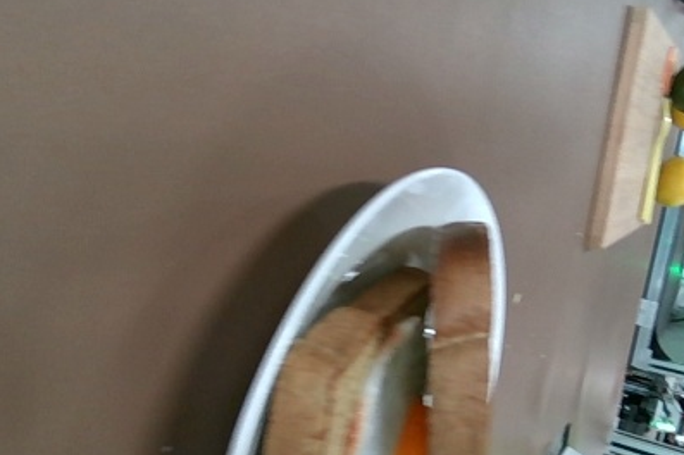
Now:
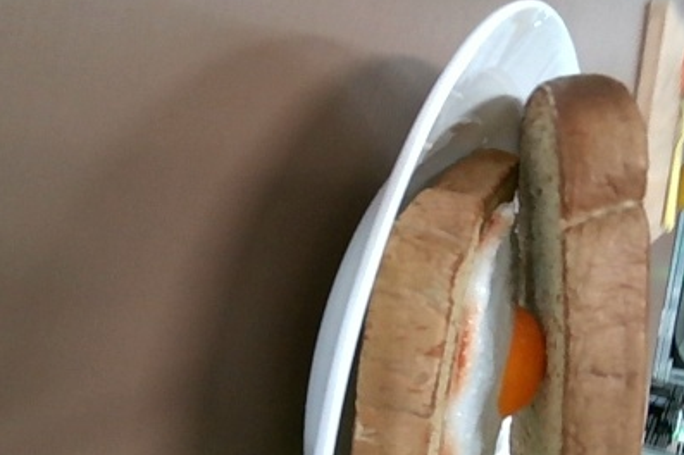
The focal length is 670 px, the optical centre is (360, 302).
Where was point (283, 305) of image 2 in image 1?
[273, 273]
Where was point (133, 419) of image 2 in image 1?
[155, 352]
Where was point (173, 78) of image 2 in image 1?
[196, 94]
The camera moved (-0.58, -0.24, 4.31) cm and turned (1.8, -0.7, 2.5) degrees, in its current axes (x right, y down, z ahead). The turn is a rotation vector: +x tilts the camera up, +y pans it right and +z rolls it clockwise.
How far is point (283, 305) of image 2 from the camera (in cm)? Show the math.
Match in image 1: (273, 273)
Lens distortion: small
Corrected for the turn = (273, 273) rotated by (-1.8, 0.7, -2.5) degrees = (281, 298)
Shift in y = 298 − 305 = -7 px, too small to triangulate
Depth by eye ≈ 17.2 cm
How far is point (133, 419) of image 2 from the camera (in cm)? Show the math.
Match in image 1: (155, 352)
Lens distortion: small
Corrected for the turn = (155, 352) rotated by (-1.8, 0.7, -2.5) degrees = (166, 382)
Shift in y = 382 − 419 = -37 px
Pixels from centre = 382 − 302 = 80 px
Depth = (focal length × move down − pixels from centre × move ahead) ÷ shift = (670 × (-0.24) − 80 × 4.31) ÷ (-37) = (-160.8 − 344.8) ÷ (-37) = -505.6 ÷ (-37) = 13.7 cm
